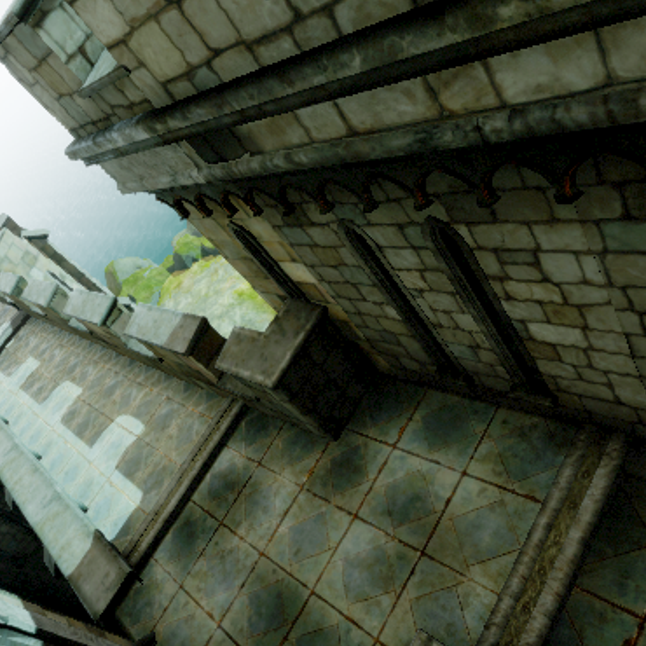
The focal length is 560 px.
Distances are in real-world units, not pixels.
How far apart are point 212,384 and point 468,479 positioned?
4893 mm

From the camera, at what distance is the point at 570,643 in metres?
4.94

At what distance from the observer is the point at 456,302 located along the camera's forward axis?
5.34 metres

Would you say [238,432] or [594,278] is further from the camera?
[238,432]

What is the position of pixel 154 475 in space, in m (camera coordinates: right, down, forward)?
(-3.10, 2.80, 9.82)

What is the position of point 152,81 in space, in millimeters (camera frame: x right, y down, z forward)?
(-1394, -1944, 4480)

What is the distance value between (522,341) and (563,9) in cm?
340

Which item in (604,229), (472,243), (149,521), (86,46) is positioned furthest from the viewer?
(149,521)

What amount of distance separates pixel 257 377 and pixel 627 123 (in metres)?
5.06

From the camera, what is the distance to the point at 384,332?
6.79 meters

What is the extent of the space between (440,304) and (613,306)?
1.61 meters

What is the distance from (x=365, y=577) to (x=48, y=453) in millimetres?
9456

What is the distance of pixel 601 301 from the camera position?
13.9 feet

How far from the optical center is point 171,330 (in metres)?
8.83

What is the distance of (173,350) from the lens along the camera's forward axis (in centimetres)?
852

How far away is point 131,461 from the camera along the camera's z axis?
10.5m

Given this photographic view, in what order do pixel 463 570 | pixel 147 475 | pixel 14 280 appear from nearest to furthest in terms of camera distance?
1. pixel 463 570
2. pixel 147 475
3. pixel 14 280

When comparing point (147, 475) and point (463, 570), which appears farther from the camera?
point (147, 475)

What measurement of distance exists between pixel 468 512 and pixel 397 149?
411 centimetres

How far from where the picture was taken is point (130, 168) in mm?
6212

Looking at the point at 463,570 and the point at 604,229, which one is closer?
the point at 604,229

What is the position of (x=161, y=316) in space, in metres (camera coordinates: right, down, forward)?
(-2.78, -0.09, 9.27)

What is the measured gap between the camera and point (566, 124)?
2.88 metres
